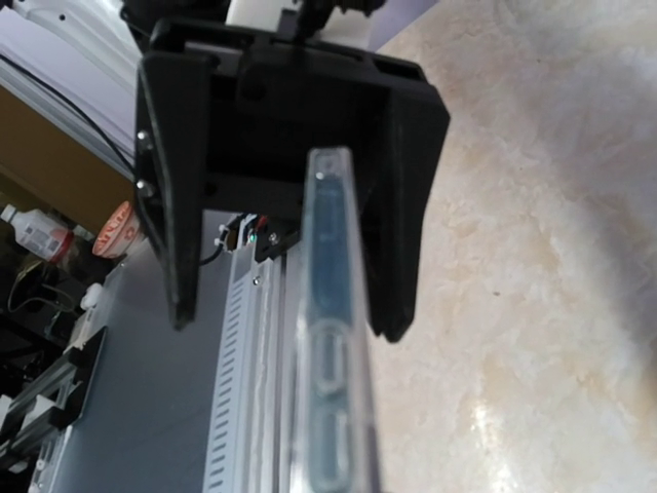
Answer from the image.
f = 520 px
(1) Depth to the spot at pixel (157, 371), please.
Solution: From the viewpoint of this photo, the spot at pixel (157, 371) is 57.6 centimeters away.
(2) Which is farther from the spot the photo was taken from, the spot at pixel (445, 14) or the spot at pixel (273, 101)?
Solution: As for the spot at pixel (445, 14) and the spot at pixel (273, 101), the farther away is the spot at pixel (445, 14).
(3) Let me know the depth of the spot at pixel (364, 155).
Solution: Along the camera's viewing axis, the spot at pixel (364, 155) is 18.9 centimeters out.
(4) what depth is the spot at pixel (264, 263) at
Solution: From the lens, the spot at pixel (264, 263) is about 53.3 centimeters away.
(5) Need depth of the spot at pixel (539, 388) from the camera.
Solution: The camera sees the spot at pixel (539, 388) at a depth of 25.6 centimeters.
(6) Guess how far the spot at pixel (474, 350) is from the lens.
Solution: The distance between the lens and the spot at pixel (474, 350) is 30.0 centimeters.
